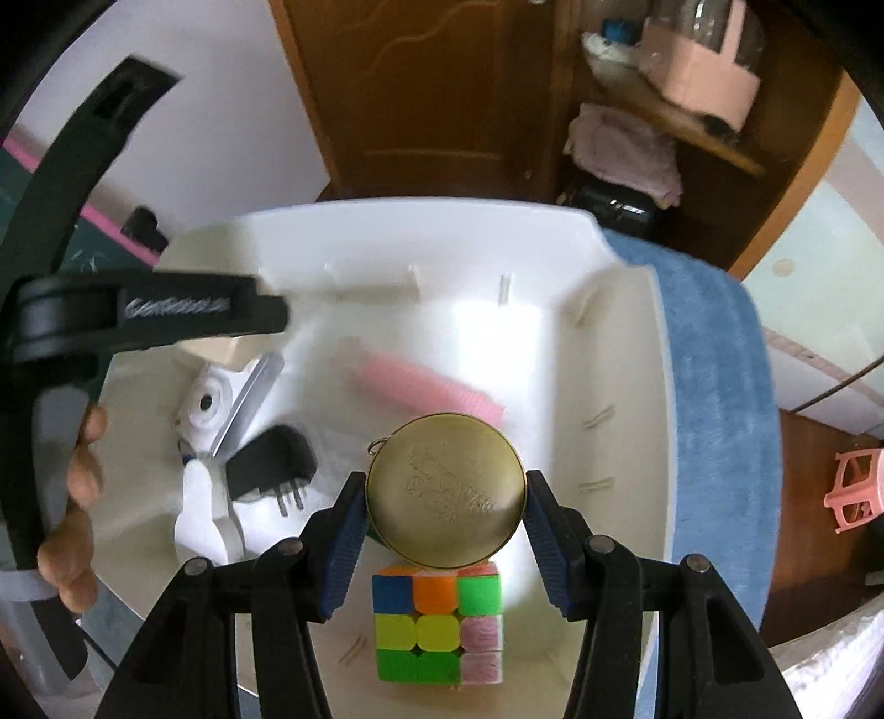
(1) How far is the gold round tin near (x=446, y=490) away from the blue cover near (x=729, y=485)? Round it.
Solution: 21cm.
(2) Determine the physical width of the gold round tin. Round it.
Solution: 5cm.
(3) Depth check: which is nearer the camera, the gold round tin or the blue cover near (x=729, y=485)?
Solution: The gold round tin.
